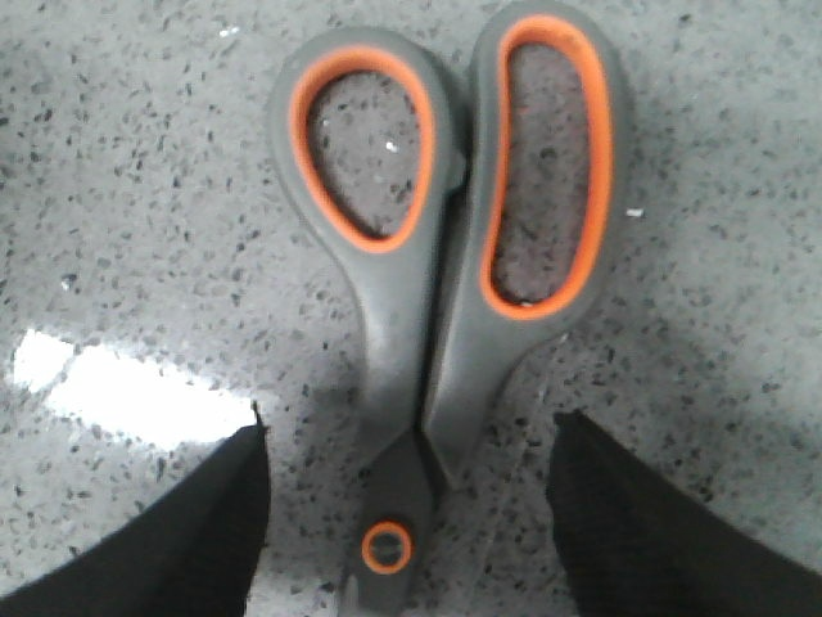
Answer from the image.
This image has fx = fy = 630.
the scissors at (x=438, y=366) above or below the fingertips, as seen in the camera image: above
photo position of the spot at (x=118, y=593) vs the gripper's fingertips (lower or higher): lower
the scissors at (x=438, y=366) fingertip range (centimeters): 2.4
